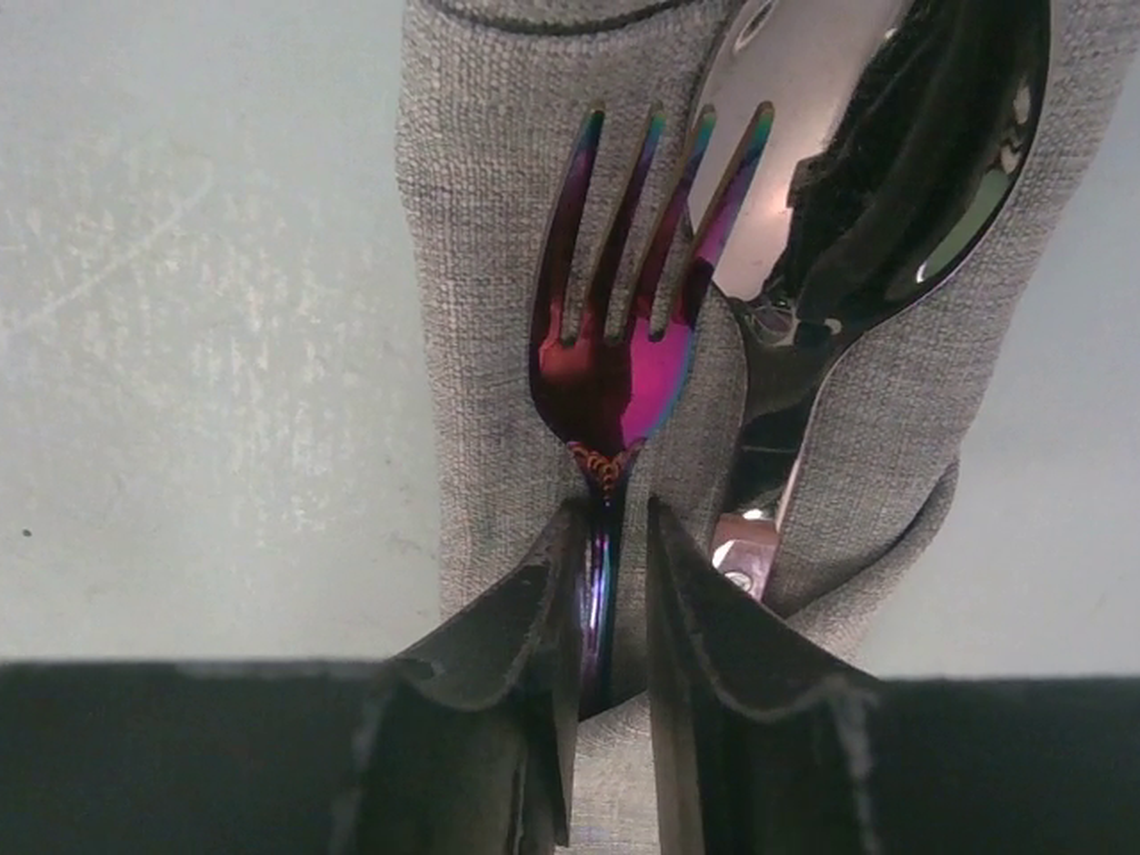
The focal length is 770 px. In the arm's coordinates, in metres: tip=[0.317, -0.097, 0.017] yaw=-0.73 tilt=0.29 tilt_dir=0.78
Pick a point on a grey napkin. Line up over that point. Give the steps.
Grey napkin: at (513, 61)
Going straight down, the gripper lands at: (614, 514)
Offset right in the image ~ -0.012 m
Offset up in the image ~ 0.083 m
Image right, in the arm's axes = (cos(yaw), sin(yaw)) = (cos(-0.73), sin(-0.73)) = (0.745, -0.667)
Image up, in the arm's axes = (-sin(yaw), cos(yaw)) = (0.667, 0.745)
Move = offset right * image right + offset up * image up = -0.012 * (0.745, -0.667) + 0.083 * (0.667, 0.745) = (0.046, 0.070) m
Target = tip + move = (0.317, -0.097) + (0.046, 0.070) = (0.363, -0.027) m
Length of the move = sqrt(0.046**2 + 0.070**2) = 0.084 m
Lined up already (within 0.02 m)? 0.084 >= 0.02, so no
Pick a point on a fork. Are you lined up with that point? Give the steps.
Fork: at (602, 378)
Going straight down, the gripper lands at: (614, 514)
Offset right in the image ~ -0.002 m
Offset up in the image ~ 0.037 m
Image right, in the arm's axes = (cos(yaw), sin(yaw)) = (cos(-0.73), sin(-0.73)) = (0.745, -0.667)
Image up, in the arm's axes = (-sin(yaw), cos(yaw)) = (0.667, 0.745)
Move = offset right * image right + offset up * image up = -0.002 * (0.745, -0.667) + 0.037 * (0.667, 0.745) = (0.023, 0.029) m
Target = tip + move = (0.317, -0.097) + (0.023, 0.029) = (0.340, -0.068) m
Length of the move = sqrt(0.023**2 + 0.029**2) = 0.037 m
Lined up (within 0.02 m)? 0.037 >= 0.02, so no
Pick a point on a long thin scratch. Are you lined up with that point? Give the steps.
Long thin scratch: at (189, 203)
Going straight down, the gripper lands at: (614, 514)
Offset right in the image ~ -0.068 m
Offset up in the image ~ 0.059 m
Image right, in the arm's axes = (cos(yaw), sin(yaw)) = (cos(-0.73), sin(-0.73)) = (0.745, -0.667)
Image up, in the arm's axes = (-sin(yaw), cos(yaw)) = (0.667, 0.745)
Move = offset right * image right + offset up * image up = -0.068 * (0.745, -0.667) + 0.059 * (0.667, 0.745) = (-0.011, 0.089) m
Target = tip + move = (0.317, -0.097) + (-0.011, 0.089) = (0.306, -0.008) m
Length of the move = sqrt((-0.011)**2 + 0.089**2) = 0.090 m
Lined up (within 0.02 m)? 0.090 >= 0.02, so no
